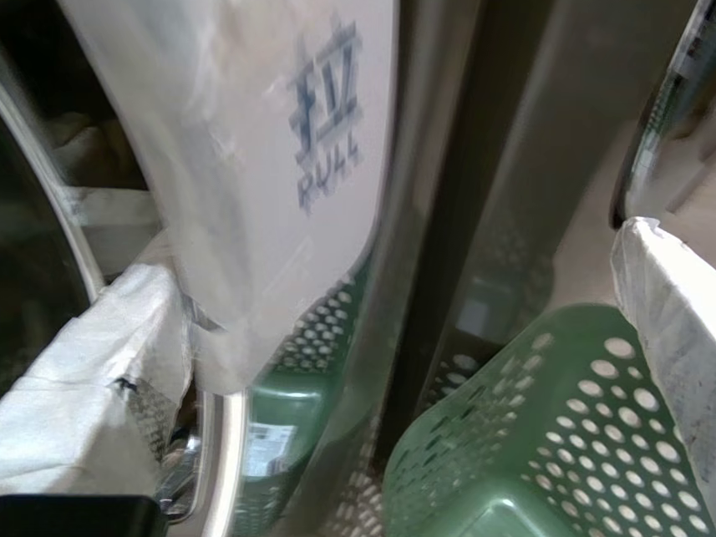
the surface at (x=426, y=240) camera depth (inches): 10.9
real distance the surface at (x=398, y=321) to the surface at (x=519, y=441) (inches): 10.4
the surface at (x=519, y=441) depth beyond the surface at (x=535, y=219) (inches): 7.9
the surface at (x=426, y=240) → the surface at (x=464, y=507) length (inches): 15.5
